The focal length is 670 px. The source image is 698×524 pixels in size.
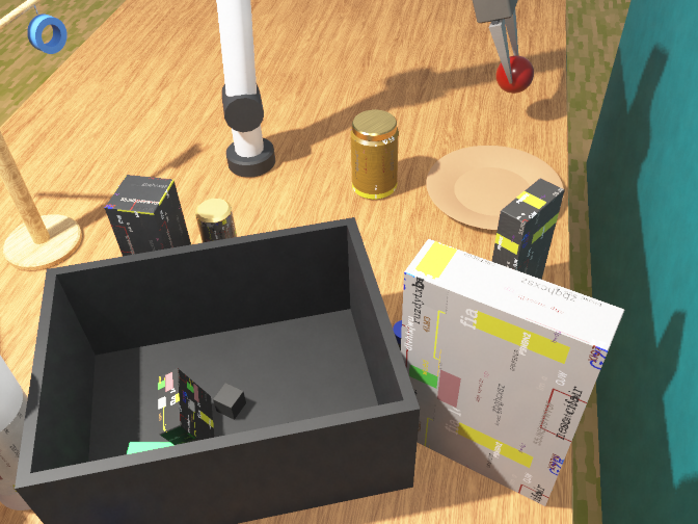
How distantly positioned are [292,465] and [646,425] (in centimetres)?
87.2

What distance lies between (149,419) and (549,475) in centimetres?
49.8

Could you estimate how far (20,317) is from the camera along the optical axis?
100.5cm

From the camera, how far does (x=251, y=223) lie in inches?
44.93

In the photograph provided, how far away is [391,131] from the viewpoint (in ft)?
3.56

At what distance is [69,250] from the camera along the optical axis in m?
1.09

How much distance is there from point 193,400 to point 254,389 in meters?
0.10

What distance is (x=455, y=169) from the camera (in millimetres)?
1212

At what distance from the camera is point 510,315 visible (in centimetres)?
60.7

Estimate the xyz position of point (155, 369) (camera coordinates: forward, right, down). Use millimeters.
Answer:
(927, -270, 150)

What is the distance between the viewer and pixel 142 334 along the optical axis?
0.94 m

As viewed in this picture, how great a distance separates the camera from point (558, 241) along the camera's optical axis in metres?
1.09

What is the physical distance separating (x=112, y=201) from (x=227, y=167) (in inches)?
16.29

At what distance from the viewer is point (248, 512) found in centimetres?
76.0

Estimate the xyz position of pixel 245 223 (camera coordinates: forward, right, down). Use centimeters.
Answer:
(114.2, -17.7, -6.7)

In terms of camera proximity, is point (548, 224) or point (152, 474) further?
point (548, 224)

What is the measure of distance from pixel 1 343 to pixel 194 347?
0.29 m

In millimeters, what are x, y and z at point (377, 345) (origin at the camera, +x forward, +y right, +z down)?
(798, 34, 99)

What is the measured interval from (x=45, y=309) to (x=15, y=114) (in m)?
0.80
